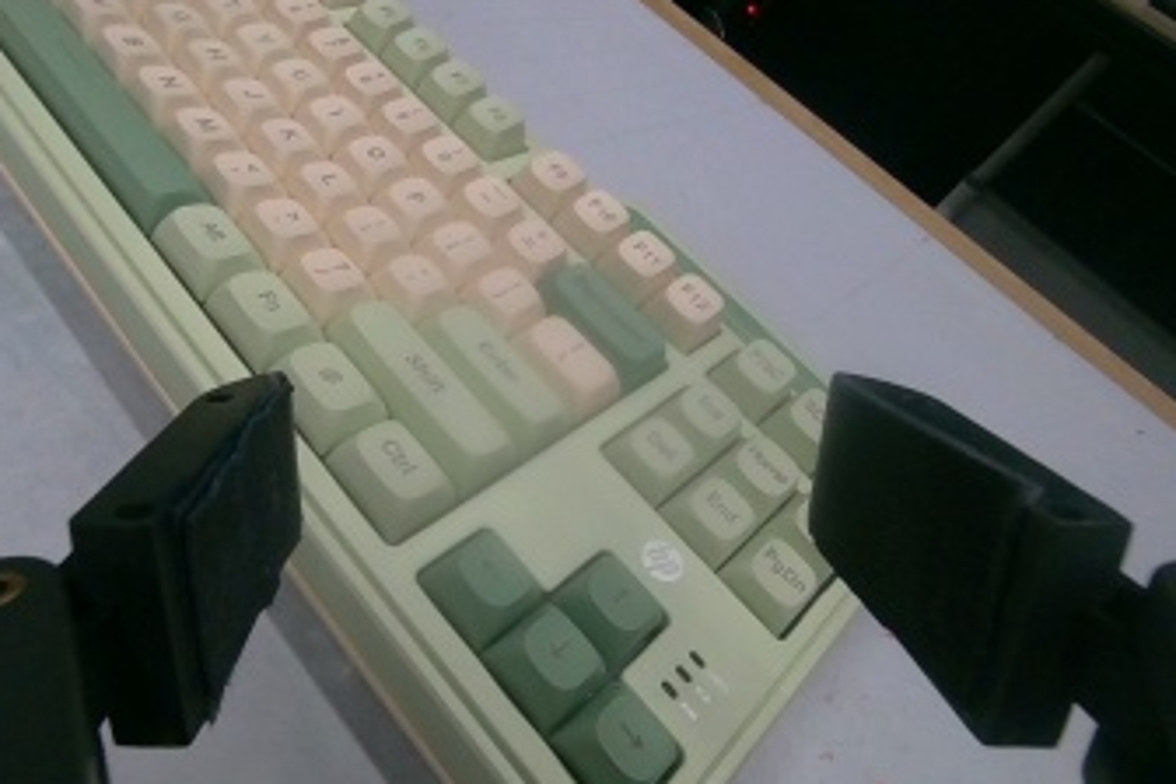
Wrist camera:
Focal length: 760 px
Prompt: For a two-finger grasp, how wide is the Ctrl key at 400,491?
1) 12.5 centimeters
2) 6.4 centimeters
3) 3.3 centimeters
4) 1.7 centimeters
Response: 4) 1.7 centimeters

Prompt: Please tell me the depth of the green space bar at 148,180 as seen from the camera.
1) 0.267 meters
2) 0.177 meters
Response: 2) 0.177 meters

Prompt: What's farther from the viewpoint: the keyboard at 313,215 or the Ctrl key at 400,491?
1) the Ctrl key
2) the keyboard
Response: 2) the keyboard

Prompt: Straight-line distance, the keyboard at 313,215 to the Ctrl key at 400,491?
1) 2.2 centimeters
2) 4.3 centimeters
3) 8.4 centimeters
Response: 3) 8.4 centimeters

